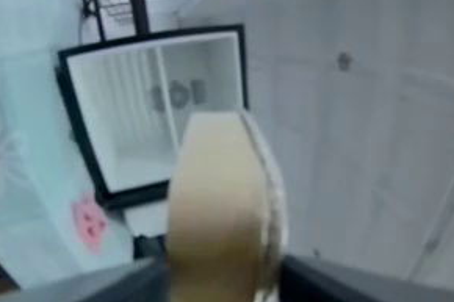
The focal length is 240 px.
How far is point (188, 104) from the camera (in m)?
0.801
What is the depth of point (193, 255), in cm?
9.1
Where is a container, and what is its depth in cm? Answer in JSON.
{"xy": [221, 219], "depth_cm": 9.2}
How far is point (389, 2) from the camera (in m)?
1.890
